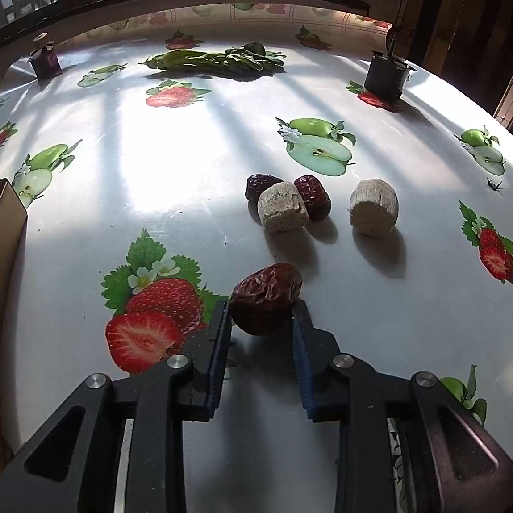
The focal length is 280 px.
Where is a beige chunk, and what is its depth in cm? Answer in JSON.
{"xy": [282, 210], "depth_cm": 14.7}
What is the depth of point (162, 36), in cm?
42.3
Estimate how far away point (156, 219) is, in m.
0.167
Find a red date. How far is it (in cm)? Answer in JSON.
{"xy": [260, 303], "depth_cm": 11.0}
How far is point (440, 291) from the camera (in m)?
0.152
